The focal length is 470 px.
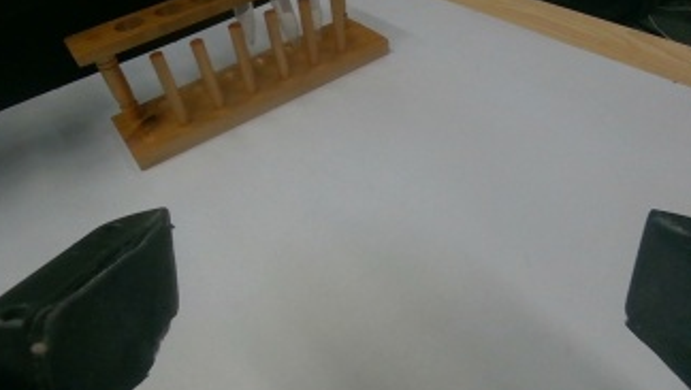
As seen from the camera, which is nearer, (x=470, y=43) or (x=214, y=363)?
(x=214, y=363)

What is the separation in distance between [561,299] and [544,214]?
0.059 m

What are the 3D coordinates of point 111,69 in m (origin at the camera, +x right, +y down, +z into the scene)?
(-0.170, -0.092, 0.341)

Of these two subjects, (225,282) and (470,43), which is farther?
(470,43)

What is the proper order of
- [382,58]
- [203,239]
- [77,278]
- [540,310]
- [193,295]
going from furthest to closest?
[382,58]
[203,239]
[193,295]
[540,310]
[77,278]

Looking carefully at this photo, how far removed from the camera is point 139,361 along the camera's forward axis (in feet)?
0.249

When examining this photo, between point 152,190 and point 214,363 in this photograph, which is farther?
point 152,190

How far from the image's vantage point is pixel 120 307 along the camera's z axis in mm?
71

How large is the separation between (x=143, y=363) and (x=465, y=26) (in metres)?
0.446

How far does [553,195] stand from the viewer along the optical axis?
287 mm

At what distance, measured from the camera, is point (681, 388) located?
7.86 inches

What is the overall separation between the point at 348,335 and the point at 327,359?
1.6cm

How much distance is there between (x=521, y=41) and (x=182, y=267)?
0.346 m

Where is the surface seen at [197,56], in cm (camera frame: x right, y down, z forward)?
(-10.9, -10.2, 34.3)

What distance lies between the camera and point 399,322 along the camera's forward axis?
239 millimetres

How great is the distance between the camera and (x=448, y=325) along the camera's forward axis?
0.772 feet

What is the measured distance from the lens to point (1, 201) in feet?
1.133

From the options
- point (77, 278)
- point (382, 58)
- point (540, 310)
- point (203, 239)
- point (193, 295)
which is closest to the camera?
point (77, 278)

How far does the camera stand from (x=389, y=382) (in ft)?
0.715

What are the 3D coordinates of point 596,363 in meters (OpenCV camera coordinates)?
(0.117, 0.079, 0.212)

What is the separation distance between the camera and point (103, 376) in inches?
2.66

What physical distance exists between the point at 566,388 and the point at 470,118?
20.6 centimetres

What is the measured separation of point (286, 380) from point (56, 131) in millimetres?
323
